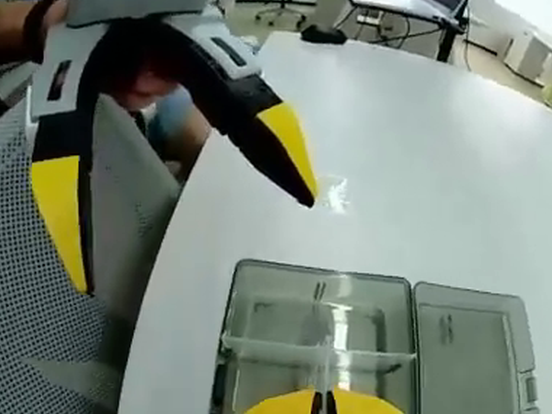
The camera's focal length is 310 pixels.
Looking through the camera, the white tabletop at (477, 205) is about 30.3 cm away.
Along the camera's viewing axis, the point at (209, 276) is 23.8 cm out.
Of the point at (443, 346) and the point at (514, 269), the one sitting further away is the point at (514, 269).
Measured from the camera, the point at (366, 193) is 30.3 cm away.
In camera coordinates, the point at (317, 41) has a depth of 60.3 cm.
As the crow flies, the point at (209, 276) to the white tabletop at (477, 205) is 29.9 cm.
